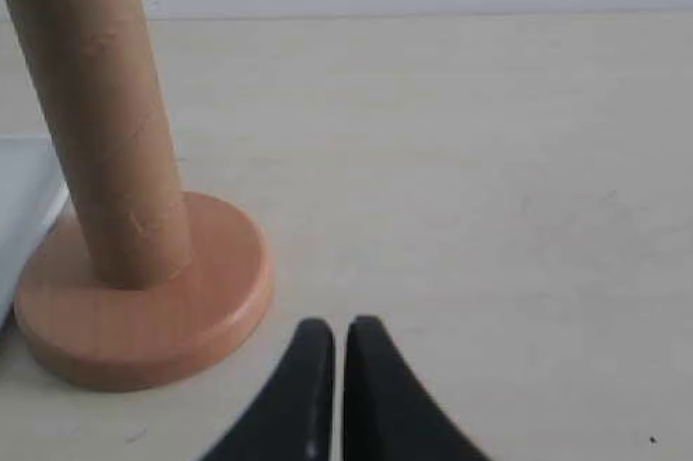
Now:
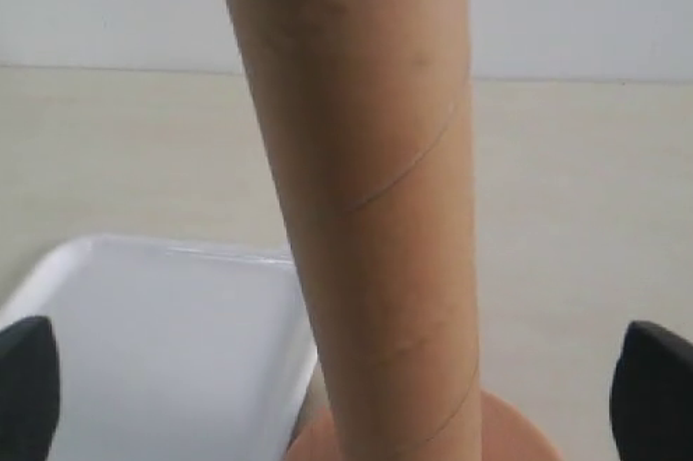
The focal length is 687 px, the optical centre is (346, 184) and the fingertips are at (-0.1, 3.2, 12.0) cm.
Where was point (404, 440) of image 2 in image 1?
[106, 149]
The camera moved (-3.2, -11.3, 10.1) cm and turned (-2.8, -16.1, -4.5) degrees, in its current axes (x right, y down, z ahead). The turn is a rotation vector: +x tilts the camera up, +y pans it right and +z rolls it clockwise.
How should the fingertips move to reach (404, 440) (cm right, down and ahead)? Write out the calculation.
Same point in image 1: (106, 149)
Lens distortion: small
Corrected for the turn = (106, 149) rotated by (2.8, 16.1, 4.5) degrees = (312, 107)
Shift in y = 107 - 440 = -333 px
Pixels from centre = 107 - 184 = -77 px
Depth = (focal length · move down - pixels from centre · move ahead) / shift = (687 · (-11.3) - (-77) · 10.1) / (-333) = (-7763.1 - (-777.7)) / (-333) = -6985.4 / (-333) = 21.0 cm
Right of the camera = (x - centre x) · depth / focal length = (404 - 346) · 21.0 / 687 = 1.8 cm
Down from the camera = (y - centre y) · depth / focal length = (440 - 184) · 21.0 / 687 = 7.8 cm
Offset = (right, down, depth) - fingertips = (1.8, 7.8, 21.0) - (-0.1, 3.2, 12.0) = (1.9, 4.6, 9.0) cm
Between the fingers? no
